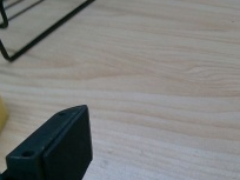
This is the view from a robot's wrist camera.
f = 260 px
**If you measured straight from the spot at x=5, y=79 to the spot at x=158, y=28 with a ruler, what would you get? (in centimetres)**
Roughly 15.0 cm in a straight line.

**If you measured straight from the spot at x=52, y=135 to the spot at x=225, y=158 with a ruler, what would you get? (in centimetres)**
Roughly 11.0 cm in a straight line.

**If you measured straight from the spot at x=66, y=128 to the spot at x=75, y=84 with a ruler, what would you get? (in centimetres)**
Roughly 13.4 cm in a straight line.

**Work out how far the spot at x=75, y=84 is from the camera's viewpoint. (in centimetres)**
Roughly 21.5 cm.

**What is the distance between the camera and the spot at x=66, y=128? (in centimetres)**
Its depth is about 8.3 cm.

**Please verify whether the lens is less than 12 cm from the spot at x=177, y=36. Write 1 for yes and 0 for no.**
0

